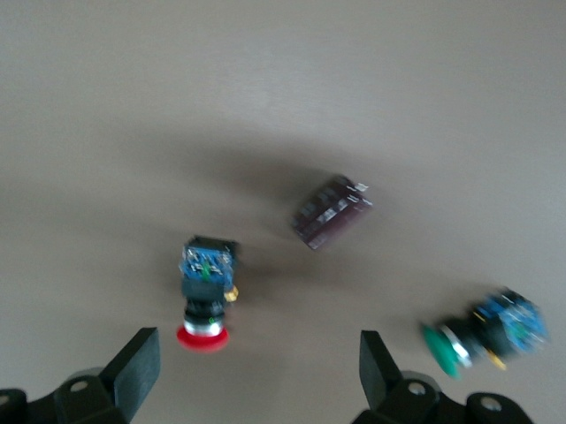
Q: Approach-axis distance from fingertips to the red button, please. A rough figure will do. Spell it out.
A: eight centimetres
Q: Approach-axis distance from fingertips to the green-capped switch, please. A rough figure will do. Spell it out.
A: nine centimetres
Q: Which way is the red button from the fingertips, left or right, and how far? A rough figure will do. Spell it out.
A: left by five centimetres
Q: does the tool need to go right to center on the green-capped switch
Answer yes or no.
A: yes
